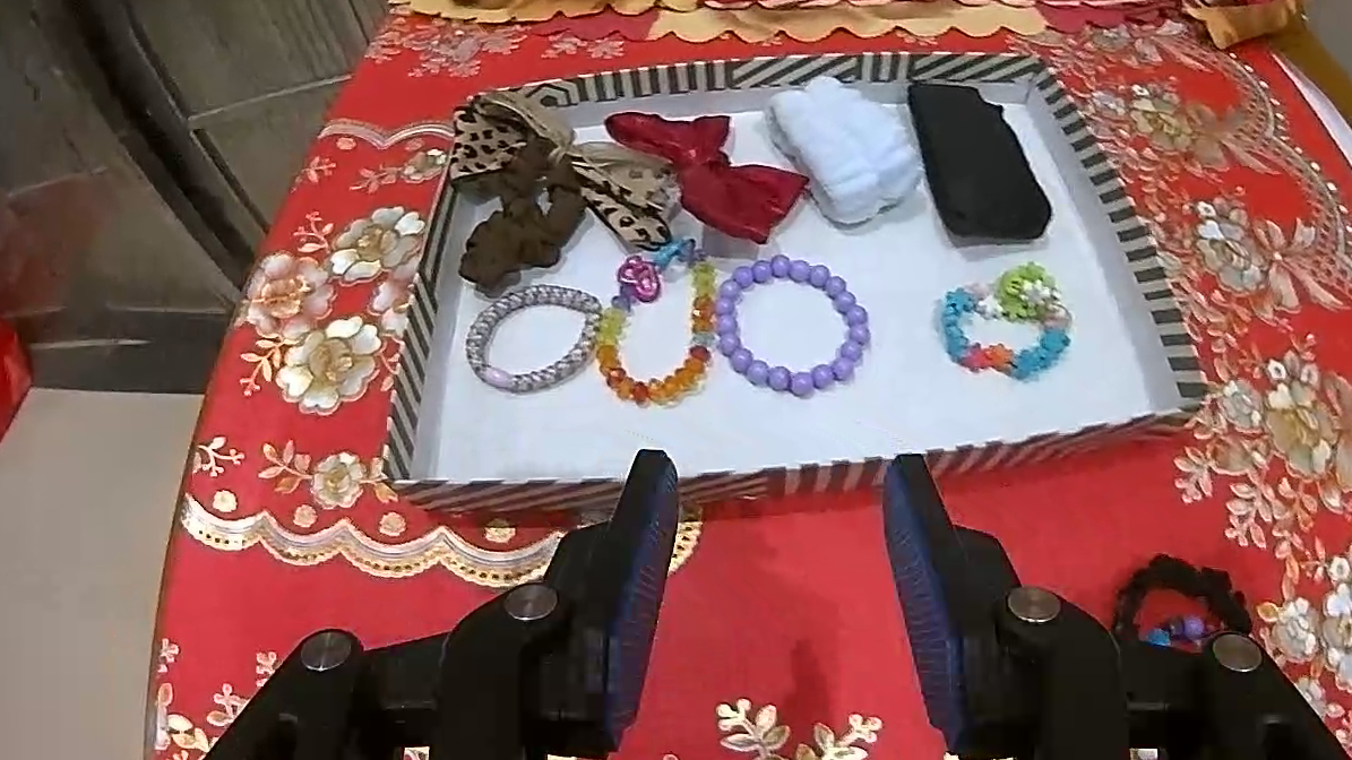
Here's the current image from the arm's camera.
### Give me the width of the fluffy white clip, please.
0.053 metres

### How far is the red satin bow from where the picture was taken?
0.315 metres

